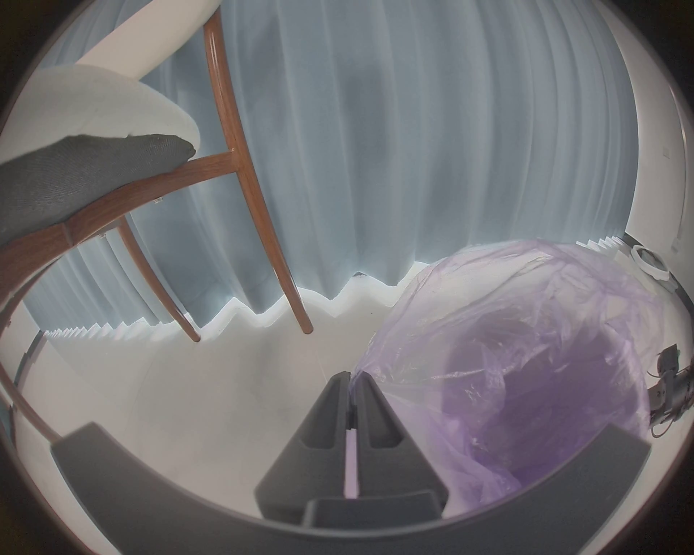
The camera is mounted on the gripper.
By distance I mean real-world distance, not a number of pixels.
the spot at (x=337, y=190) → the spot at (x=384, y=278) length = 25.9 cm
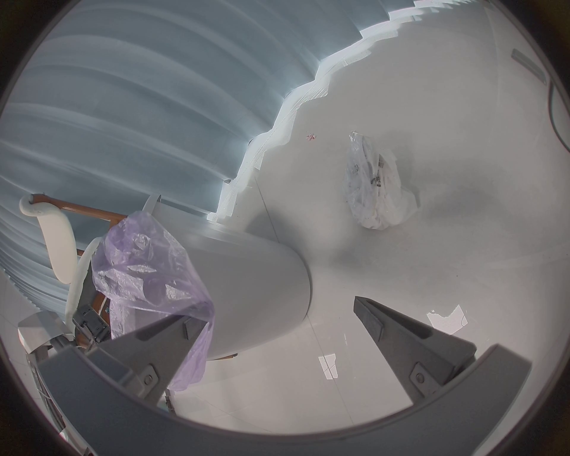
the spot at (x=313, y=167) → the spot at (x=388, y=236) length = 21.3 cm
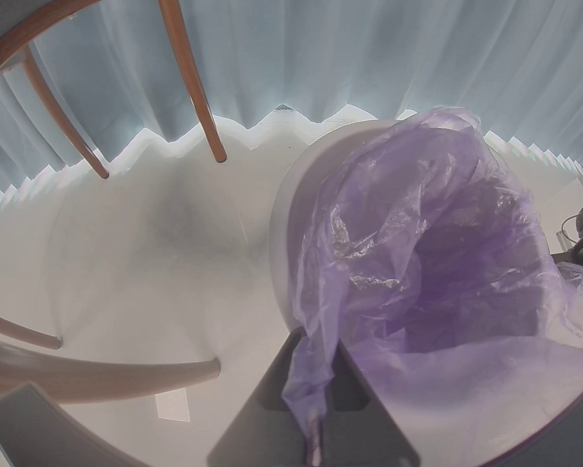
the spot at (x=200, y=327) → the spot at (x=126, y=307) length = 16.8 cm
